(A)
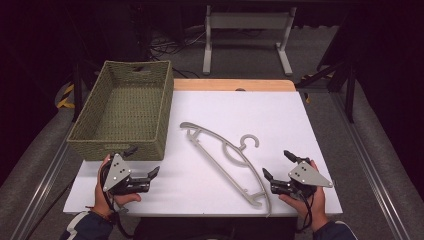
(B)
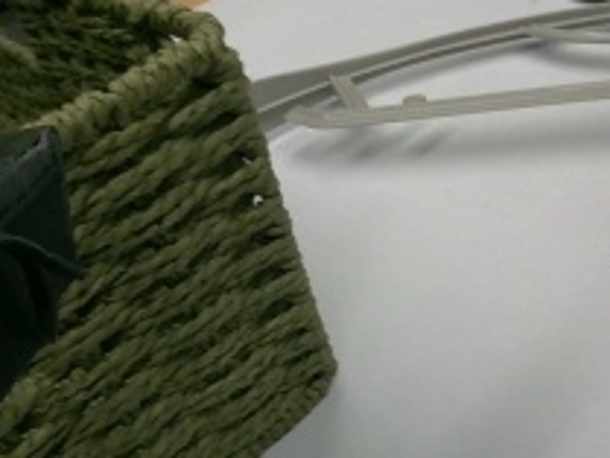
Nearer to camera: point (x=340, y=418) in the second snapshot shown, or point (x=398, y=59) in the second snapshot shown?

point (x=340, y=418) in the second snapshot shown

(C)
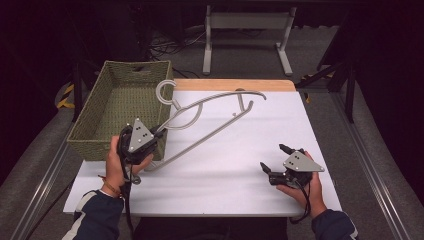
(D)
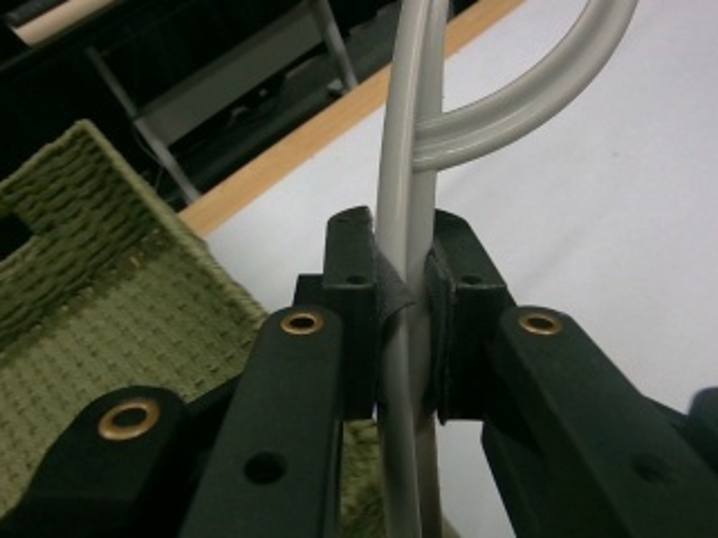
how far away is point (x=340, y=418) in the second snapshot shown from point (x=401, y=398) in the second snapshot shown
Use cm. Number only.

1.9

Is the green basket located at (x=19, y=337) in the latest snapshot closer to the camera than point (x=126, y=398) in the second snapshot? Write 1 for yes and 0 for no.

0

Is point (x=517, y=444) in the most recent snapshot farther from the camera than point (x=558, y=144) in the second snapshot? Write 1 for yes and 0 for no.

0

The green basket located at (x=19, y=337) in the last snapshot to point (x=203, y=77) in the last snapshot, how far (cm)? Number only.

140.2

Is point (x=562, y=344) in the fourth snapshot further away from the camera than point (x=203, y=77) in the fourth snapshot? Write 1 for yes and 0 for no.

0

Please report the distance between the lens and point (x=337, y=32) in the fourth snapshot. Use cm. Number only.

171.6

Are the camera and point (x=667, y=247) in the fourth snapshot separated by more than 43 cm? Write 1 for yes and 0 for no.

0

